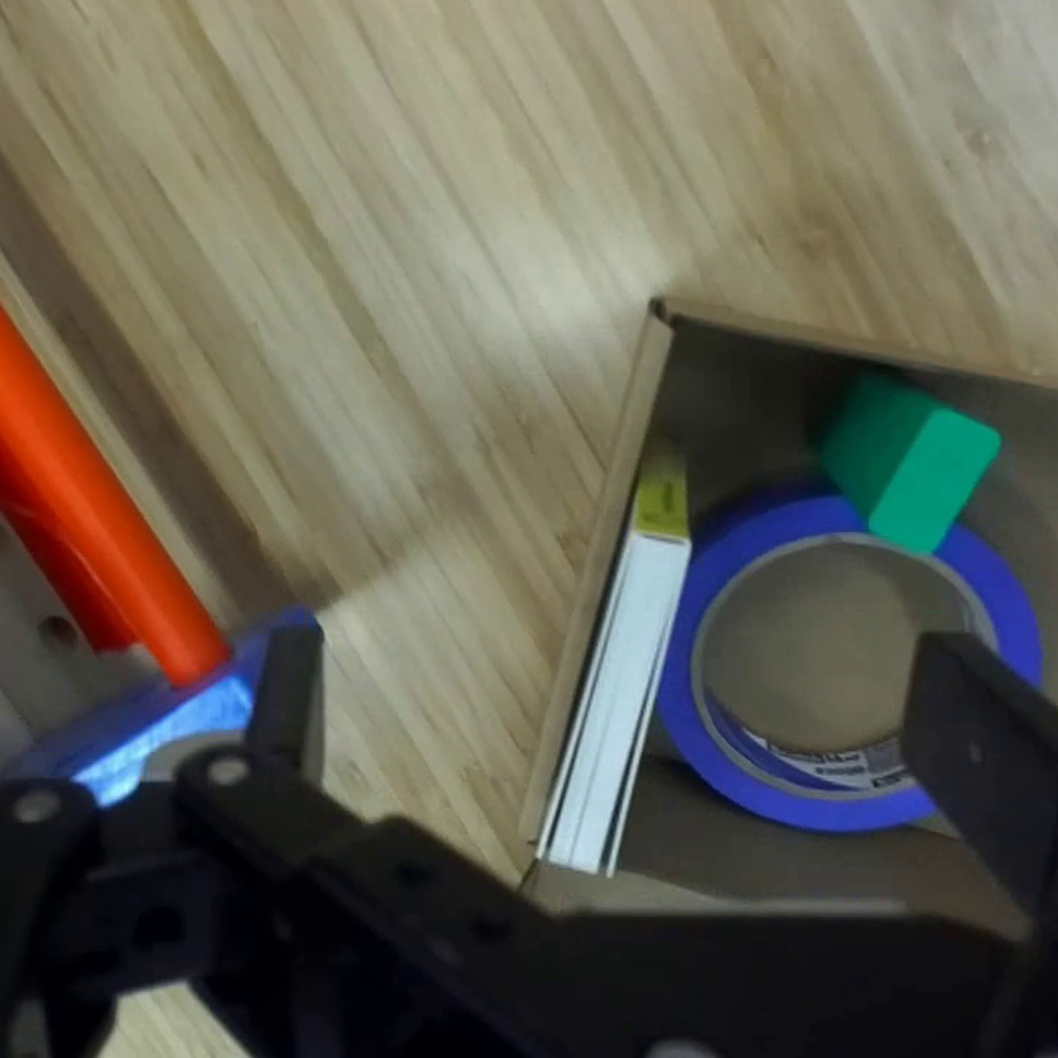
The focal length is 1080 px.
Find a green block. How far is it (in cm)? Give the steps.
Position in the image: (913, 465)
Edge pixels: (860, 518), (935, 396)
Span in pixels = sqrt((935 - 860)^2 + (518 - 396)^2) = 143 px
True span ≈ 2.9 cm
Distance from the camera = focal length * true span / span in pixels = 1080 * 2.9 / 143 = 21.9 cm
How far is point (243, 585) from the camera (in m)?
0.369
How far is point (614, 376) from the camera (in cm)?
32.3
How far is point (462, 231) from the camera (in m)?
0.321
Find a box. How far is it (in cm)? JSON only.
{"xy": [619, 691], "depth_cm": 23.7}
